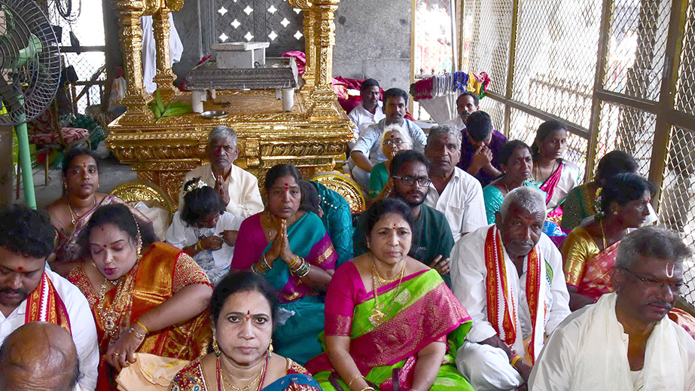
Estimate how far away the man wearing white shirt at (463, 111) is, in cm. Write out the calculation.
Edges: (474, 93), (452, 125)
True size: about 35.6 cm
Size in pixels = sqrt((474 - 452)^2 + (125 - 93)^2) = 39 px
Focal length: about 640 px
Depth = focal length * true size / size in pixels = 640 * 35.6 / 39 = 584.2 cm
